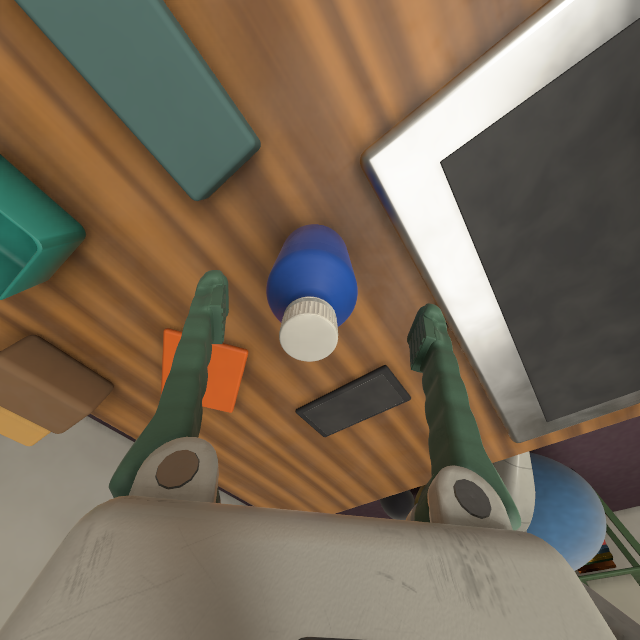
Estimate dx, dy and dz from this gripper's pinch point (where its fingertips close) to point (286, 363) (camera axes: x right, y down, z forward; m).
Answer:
(-0.045, 0.064, 0.155)

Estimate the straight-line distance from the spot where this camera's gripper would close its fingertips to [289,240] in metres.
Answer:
0.073

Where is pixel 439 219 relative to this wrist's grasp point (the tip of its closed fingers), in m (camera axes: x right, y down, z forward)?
(0.101, -0.079, 0.046)

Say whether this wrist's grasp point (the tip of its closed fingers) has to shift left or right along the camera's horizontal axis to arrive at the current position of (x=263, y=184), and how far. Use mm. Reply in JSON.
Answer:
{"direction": "left", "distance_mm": 51}

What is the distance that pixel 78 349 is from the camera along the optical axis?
1.055 feet

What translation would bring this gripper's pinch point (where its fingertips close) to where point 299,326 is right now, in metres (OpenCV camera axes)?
(-0.013, 0.012, -0.043)

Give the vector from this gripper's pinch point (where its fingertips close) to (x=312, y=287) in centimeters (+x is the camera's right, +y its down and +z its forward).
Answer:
(-0.7, -1.2, -1.8)

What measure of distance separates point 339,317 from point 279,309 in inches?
1.63

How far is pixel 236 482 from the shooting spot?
1.587ft

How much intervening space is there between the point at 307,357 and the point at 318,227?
13.1cm

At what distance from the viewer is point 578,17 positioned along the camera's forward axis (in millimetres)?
160

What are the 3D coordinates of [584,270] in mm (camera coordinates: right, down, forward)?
(249, -47, 242)

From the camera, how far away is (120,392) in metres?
0.361

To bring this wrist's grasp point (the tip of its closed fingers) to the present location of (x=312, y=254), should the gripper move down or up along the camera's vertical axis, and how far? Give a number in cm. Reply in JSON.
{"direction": "up", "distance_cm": 3.4}

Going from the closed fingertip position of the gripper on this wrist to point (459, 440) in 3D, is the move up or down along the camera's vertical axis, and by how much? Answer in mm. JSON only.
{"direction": "down", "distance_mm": 49}

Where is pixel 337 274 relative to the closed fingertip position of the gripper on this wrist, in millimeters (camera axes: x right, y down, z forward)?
(9, -21, -11)

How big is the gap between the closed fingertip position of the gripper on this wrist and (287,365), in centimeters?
17.6

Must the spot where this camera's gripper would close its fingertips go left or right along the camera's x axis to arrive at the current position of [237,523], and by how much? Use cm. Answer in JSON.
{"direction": "left", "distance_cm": 1.7}

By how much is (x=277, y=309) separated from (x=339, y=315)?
0.140ft

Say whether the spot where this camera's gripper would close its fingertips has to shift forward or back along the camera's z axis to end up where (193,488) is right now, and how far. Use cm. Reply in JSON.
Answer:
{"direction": "back", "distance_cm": 11.7}
